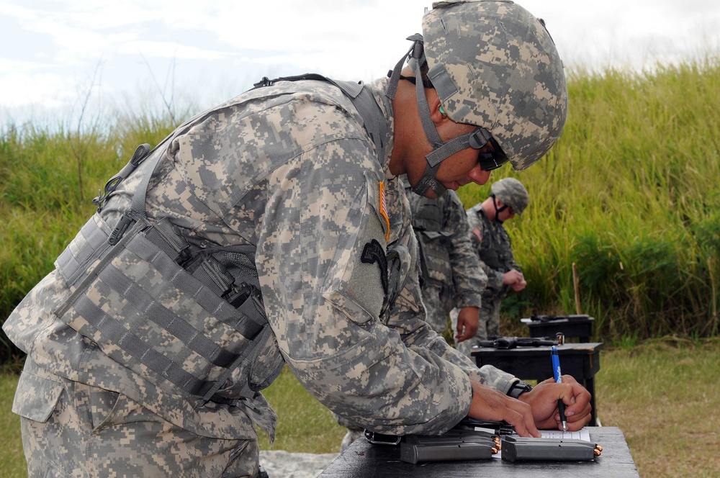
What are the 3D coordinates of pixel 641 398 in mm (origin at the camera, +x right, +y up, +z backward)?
(2355, -1332, -6418)

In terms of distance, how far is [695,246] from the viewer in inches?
308

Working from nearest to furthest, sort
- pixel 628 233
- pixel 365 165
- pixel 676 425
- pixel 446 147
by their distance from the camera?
1. pixel 365 165
2. pixel 446 147
3. pixel 676 425
4. pixel 628 233

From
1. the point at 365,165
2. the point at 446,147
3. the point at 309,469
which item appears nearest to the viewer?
the point at 365,165

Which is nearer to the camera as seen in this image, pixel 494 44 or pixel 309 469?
pixel 494 44

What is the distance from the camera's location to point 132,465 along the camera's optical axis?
4.82 feet

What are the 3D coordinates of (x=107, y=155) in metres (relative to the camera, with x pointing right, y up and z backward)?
(-3.58, 1.19, -10.89)

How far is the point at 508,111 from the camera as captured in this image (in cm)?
164

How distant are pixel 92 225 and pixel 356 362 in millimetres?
634

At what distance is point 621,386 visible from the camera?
265 inches

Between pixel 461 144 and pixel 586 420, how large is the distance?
0.79 m

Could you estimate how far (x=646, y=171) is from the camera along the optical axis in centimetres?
899

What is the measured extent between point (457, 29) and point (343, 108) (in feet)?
1.17

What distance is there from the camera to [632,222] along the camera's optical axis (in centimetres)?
806

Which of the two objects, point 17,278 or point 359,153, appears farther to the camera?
point 17,278

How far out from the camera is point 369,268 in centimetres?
139

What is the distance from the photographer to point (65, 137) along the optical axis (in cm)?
1122

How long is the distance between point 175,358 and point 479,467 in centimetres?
68

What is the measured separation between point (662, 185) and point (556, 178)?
1174 millimetres

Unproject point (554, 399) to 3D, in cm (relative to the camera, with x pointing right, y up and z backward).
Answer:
(48, -40, -191)

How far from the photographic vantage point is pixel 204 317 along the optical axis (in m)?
1.50

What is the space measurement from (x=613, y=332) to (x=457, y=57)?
692 centimetres

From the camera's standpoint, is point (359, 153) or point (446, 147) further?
point (446, 147)
